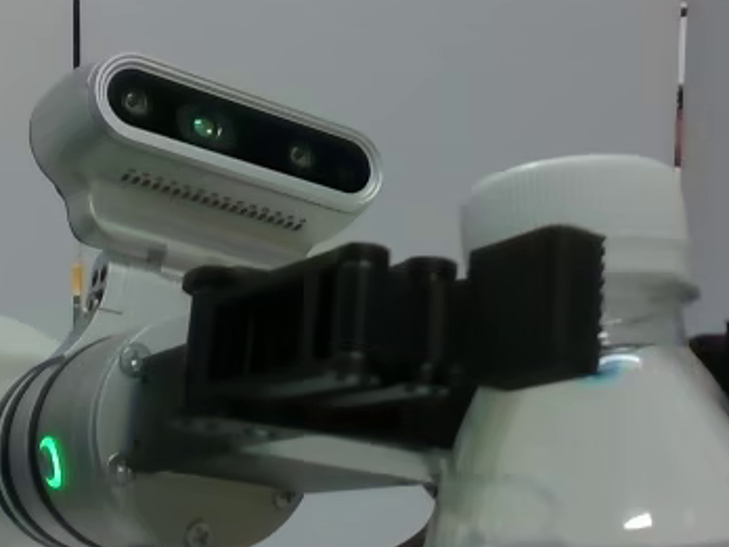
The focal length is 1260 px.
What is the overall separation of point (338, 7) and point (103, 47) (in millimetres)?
152

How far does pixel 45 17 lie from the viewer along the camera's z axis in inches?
30.33

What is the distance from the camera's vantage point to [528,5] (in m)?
0.852

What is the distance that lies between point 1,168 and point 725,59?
1.524 feet

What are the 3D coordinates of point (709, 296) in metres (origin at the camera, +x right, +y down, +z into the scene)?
(0.228, 0.016, 0.851)

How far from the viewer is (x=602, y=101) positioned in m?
0.868

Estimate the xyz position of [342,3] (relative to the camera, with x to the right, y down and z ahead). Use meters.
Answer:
(-0.014, -0.173, 0.819)

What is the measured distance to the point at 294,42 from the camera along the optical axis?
812 millimetres

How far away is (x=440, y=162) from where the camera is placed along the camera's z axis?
2.757 ft

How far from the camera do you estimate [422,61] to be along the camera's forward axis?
83.4 centimetres

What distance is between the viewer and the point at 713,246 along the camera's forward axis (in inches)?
33.27

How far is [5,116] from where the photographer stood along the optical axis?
2.514 feet

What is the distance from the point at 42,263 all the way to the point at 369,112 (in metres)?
0.230

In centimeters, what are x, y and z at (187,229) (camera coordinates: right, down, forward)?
(-4.8, -1.2, 34.2)

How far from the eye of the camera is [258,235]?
0.348 metres
